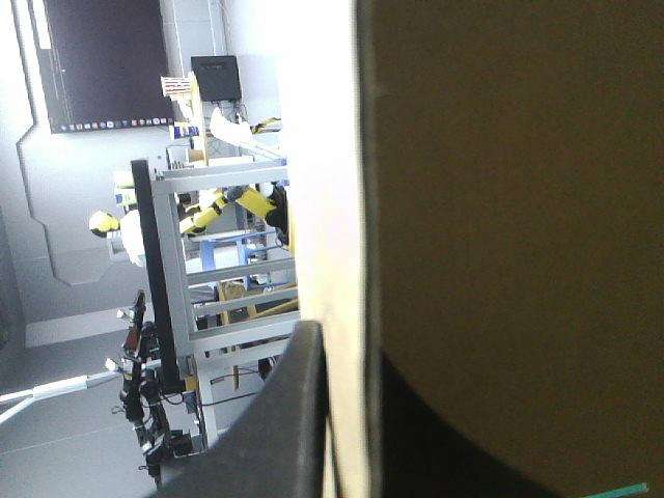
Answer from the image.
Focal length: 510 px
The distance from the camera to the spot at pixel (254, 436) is 0.07 m.
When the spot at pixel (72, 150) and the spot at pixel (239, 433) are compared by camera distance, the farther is the spot at pixel (72, 150).
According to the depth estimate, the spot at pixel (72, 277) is 3.93 m from the camera.
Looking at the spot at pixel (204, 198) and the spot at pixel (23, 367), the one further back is the spot at pixel (23, 367).
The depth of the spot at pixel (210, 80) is 4.00 m.
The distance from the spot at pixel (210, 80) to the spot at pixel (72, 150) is 1.15 m.
